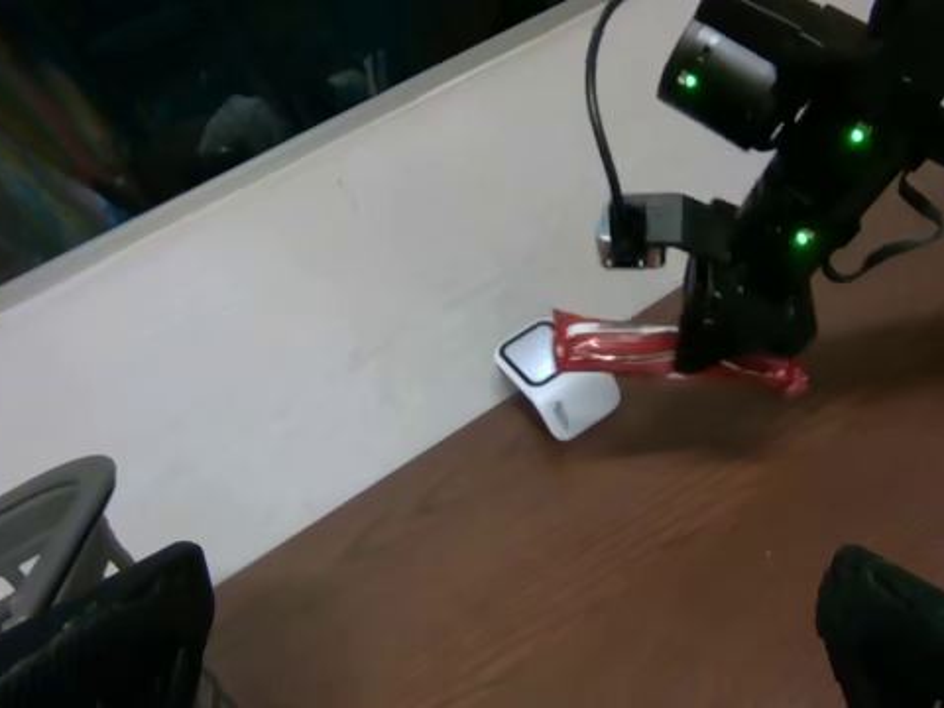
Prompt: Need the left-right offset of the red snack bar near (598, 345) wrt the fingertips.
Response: Right: 64 mm

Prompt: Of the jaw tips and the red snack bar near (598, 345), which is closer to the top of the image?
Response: The red snack bar near (598, 345)

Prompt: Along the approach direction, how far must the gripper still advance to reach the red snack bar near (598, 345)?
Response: 346 mm

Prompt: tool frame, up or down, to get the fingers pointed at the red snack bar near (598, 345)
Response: Down

